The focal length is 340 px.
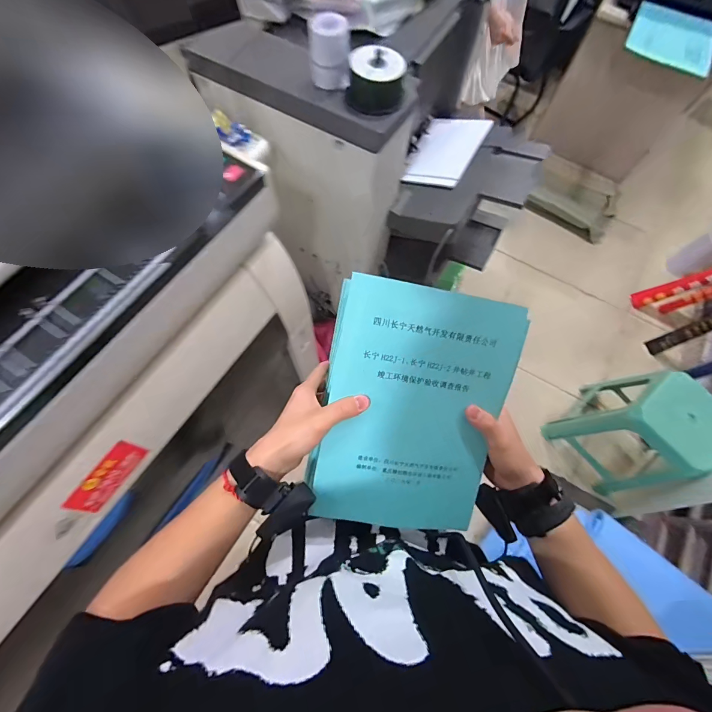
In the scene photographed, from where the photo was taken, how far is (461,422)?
1.367ft

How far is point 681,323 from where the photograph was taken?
207.6 centimetres

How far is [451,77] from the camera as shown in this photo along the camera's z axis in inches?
47.68

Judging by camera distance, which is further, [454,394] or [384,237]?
[384,237]

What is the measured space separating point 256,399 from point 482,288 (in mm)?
1237

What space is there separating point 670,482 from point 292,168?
1.816 metres

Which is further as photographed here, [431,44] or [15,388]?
[431,44]

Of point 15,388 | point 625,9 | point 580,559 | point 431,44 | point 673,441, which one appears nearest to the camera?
point 580,559

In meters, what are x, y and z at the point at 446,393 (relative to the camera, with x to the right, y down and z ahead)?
(0.108, 0.045, 0.410)

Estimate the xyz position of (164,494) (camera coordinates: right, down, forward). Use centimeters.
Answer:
(-55.4, 40.3, 99.6)

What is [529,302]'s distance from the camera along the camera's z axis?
202.4 centimetres

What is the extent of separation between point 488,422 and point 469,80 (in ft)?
5.264

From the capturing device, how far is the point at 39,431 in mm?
508

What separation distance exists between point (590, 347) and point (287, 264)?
1.835 metres

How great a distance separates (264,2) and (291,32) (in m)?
0.115

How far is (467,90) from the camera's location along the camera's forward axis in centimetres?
144.8

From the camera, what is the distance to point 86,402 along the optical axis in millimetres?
560

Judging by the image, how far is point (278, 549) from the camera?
429 millimetres

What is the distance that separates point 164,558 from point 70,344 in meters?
0.307

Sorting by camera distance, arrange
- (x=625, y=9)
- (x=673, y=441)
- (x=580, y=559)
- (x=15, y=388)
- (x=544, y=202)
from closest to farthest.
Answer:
(x=580, y=559) < (x=15, y=388) < (x=673, y=441) < (x=625, y=9) < (x=544, y=202)

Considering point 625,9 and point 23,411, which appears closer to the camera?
point 23,411

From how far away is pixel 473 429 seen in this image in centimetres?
41.7

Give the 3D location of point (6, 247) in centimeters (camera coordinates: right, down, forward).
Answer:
(-55.1, -17.1, 54.2)
